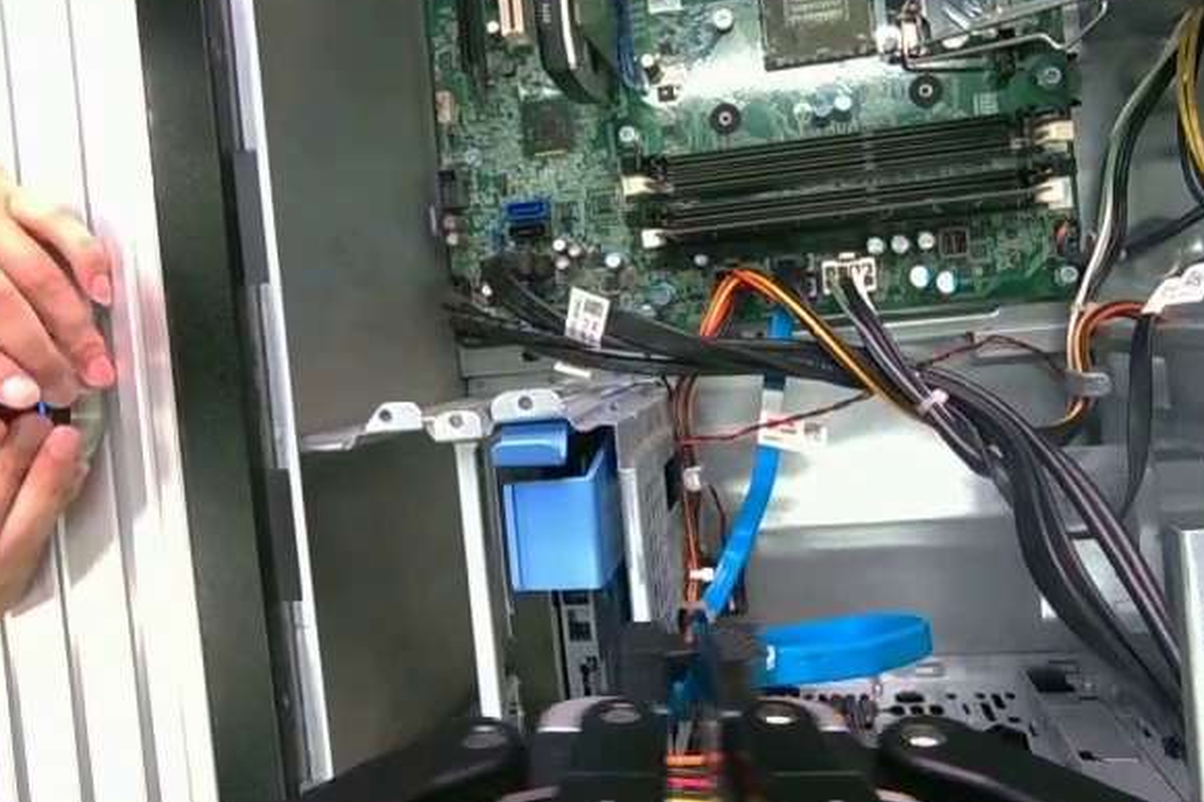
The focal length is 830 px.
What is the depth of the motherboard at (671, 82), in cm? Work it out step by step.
Physical size ≈ 24.8 cm
Edge pixels: (436, 82), (1076, 82)
Apparent size = 1076 − 436 = 640 px
Distance from the camera = focal length × physical size / apparent size = 830 × 24.8 / 640 = 32.2 cm
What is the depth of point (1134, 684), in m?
0.198
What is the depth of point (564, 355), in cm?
27.7
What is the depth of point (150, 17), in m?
0.191
